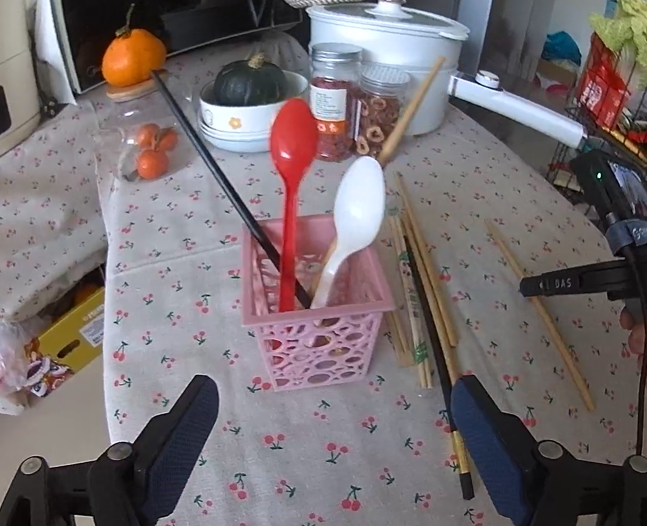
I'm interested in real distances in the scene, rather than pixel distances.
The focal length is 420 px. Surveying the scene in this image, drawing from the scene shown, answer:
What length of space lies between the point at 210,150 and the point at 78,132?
0.236 metres

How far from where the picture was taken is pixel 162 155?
39.9cm

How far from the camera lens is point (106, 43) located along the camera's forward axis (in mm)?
346

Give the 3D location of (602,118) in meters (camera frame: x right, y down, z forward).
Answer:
(0.450, -0.249, 0.393)

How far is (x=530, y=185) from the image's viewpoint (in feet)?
1.401

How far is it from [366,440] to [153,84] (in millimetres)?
429

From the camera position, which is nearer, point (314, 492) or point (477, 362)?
point (314, 492)

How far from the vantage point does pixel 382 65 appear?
1.228 feet

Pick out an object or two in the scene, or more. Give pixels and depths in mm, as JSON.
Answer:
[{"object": "red spoon", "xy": [293, 160], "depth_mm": 181}, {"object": "pink perforated utensil basket", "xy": [315, 314], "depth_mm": 169}, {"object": "white spoon", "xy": [357, 221], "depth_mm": 190}, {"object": "black chopstick", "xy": [232, 196], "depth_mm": 199}, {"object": "long handle", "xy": [522, 110], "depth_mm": 392}, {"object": "squash", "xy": [248, 98], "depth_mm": 398}]

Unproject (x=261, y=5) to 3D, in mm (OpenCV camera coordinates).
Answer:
(-115, -466, 493)

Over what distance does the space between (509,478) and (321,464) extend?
0.577 ft

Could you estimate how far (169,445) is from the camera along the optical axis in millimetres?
65

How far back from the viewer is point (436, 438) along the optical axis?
213mm

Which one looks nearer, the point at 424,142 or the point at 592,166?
the point at 592,166

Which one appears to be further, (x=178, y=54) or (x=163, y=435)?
(x=178, y=54)

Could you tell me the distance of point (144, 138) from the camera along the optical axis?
0.380m

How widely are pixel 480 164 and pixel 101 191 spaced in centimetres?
55.7

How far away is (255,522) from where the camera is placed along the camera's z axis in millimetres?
173
